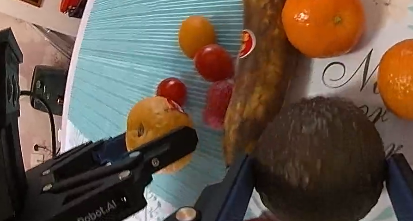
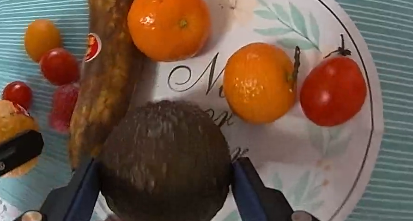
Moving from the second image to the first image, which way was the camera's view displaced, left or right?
left

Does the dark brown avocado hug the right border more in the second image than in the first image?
no

